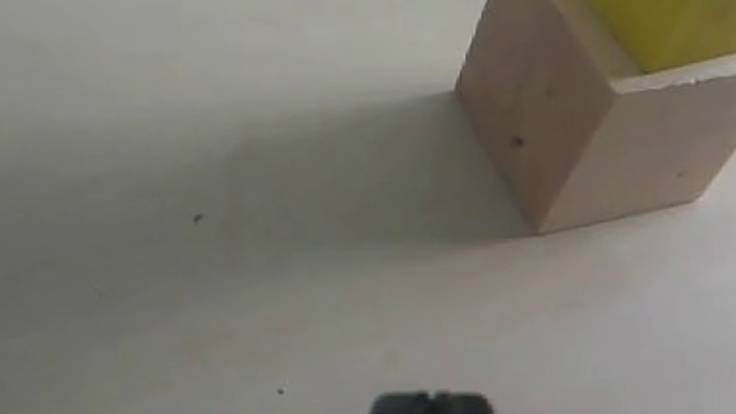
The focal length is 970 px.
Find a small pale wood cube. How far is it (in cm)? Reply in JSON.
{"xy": [594, 142], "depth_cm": 32.7}
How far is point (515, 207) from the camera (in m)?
0.375
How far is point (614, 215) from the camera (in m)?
0.380
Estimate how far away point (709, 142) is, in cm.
36.1
